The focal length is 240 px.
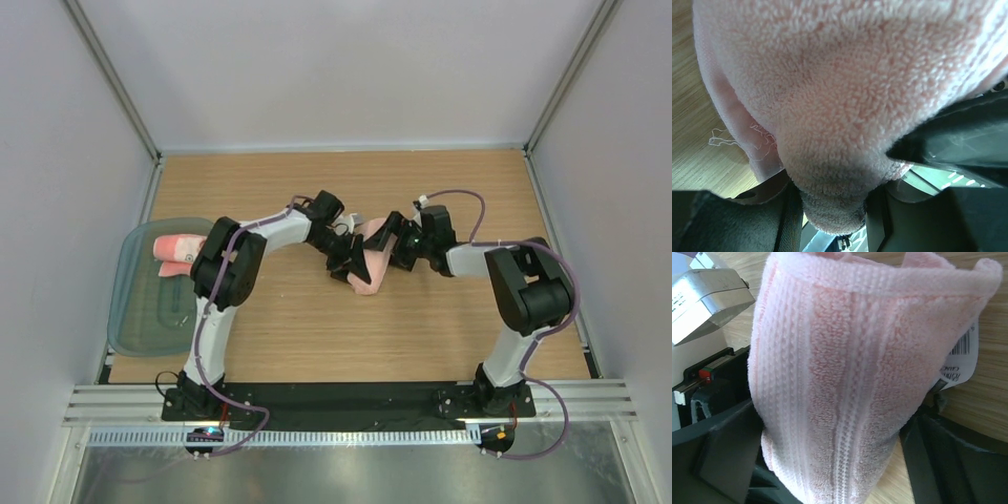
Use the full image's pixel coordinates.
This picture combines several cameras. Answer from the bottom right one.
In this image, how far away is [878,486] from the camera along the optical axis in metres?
0.192

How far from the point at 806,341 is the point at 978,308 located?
0.057 meters

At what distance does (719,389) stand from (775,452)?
4.9 cm

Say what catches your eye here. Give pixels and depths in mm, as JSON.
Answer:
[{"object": "white tag", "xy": [961, 353], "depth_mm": 110}]

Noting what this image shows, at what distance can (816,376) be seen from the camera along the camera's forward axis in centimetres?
8.5

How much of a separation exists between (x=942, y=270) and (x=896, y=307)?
1.6 centimetres

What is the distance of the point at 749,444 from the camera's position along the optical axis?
0.397 ft

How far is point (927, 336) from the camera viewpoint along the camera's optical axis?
7.8 cm

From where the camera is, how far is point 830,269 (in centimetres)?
6.8

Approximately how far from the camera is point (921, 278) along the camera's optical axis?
6.7cm

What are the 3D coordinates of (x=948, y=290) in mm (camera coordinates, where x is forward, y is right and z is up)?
(70, 32, 26)

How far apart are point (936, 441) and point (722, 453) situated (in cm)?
8.4

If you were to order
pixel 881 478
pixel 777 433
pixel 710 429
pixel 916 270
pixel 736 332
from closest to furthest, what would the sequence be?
pixel 916 270 → pixel 710 429 → pixel 777 433 → pixel 881 478 → pixel 736 332

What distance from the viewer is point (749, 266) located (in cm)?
28.3

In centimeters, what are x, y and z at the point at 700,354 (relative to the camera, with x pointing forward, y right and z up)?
(14.8, -8.9, 1.5)

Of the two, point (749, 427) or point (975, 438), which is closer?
point (975, 438)

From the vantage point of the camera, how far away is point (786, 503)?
173mm

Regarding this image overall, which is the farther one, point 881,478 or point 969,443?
point 881,478
